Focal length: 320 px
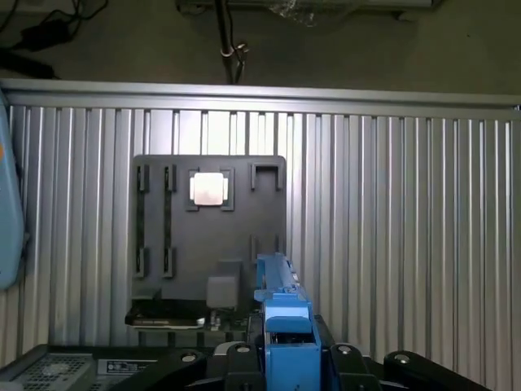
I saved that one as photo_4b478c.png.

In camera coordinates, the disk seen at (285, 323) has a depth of 107 millimeters.
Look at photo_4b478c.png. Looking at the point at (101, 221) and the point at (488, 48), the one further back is the point at (488, 48).
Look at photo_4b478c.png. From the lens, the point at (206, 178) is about 417 millimeters away.
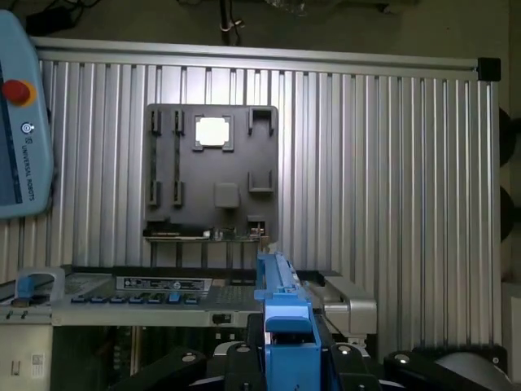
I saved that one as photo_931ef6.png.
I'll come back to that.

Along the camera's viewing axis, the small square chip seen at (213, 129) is 488 millimeters out.
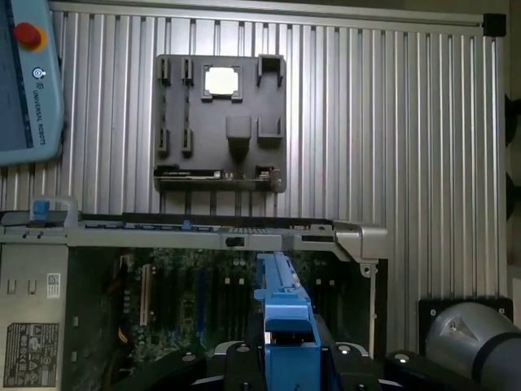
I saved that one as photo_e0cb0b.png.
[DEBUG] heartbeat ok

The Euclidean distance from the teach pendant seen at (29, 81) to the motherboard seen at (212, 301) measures 416 millimeters.
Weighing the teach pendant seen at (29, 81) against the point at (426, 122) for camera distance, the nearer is the teach pendant seen at (29, 81).
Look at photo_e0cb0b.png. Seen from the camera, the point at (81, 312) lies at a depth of 363 millimeters.
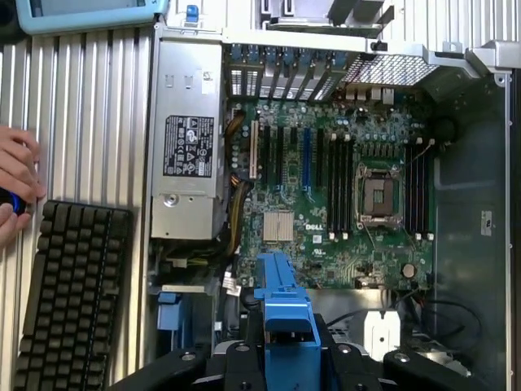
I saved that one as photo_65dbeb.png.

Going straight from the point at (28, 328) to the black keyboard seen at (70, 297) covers 72 millimeters.
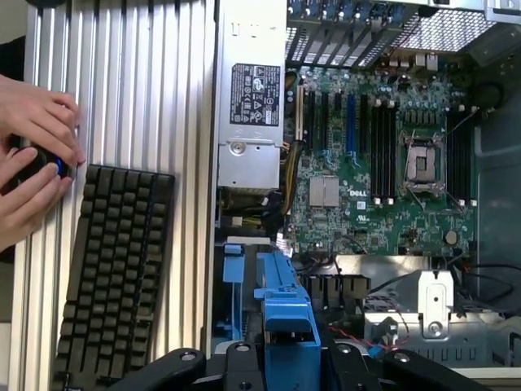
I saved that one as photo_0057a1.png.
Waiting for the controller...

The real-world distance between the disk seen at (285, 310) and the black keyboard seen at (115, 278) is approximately 396 millimeters.
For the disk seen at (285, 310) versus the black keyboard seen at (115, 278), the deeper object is the black keyboard.
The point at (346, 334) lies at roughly 404 millimeters from the camera.
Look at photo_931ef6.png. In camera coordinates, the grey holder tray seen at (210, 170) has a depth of 497 millimeters.
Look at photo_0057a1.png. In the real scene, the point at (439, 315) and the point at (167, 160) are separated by 429 millimeters, point to point.
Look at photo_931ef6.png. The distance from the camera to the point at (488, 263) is 534 millimeters.
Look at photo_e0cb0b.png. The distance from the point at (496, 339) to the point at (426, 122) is 340 millimeters.
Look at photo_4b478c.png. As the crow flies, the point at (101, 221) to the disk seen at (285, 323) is 395 millimeters.
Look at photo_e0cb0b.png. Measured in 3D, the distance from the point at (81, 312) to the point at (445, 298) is 540 millimeters.
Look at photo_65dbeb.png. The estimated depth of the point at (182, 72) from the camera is 337 millimeters.
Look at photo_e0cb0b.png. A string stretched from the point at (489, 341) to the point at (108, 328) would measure 528 millimeters.
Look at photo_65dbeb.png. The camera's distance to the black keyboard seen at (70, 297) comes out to 450 millimeters.
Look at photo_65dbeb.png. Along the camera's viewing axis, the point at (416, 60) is 367 millimeters out.
